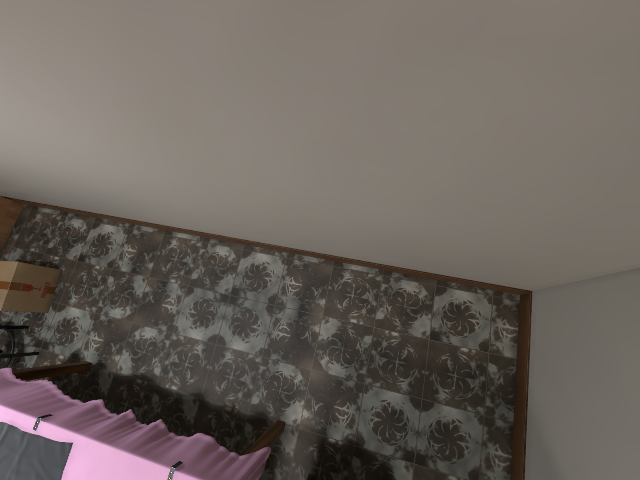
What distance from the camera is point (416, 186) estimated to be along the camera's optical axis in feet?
2.392

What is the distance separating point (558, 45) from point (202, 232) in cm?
188.6

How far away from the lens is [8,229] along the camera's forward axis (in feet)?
7.452

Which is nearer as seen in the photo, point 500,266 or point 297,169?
point 297,169

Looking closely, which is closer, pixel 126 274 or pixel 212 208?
pixel 212 208

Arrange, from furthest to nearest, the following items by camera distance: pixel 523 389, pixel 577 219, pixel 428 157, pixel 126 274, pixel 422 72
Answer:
pixel 126 274
pixel 523 389
pixel 577 219
pixel 428 157
pixel 422 72

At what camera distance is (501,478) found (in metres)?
1.415

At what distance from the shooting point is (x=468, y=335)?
63.13 inches

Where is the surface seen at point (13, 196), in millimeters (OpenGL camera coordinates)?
(-2220, 315, -2166)

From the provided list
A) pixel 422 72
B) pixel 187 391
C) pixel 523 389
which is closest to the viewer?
pixel 422 72

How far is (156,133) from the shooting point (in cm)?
75.4

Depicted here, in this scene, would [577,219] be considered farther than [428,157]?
Yes

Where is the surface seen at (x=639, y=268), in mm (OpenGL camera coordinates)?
(983, -88, -921)

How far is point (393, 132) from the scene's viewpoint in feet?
1.806

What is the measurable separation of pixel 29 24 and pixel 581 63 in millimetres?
804

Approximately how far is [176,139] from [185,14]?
15.93 inches

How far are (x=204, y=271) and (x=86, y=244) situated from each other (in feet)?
3.158

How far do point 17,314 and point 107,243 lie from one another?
0.772m

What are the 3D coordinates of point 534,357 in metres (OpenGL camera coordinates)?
(1.008, -0.552, -1.406)

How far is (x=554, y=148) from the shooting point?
1.642 feet

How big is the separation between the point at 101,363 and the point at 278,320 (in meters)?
1.171

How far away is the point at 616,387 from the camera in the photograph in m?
0.931

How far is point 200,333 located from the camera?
6.025 feet
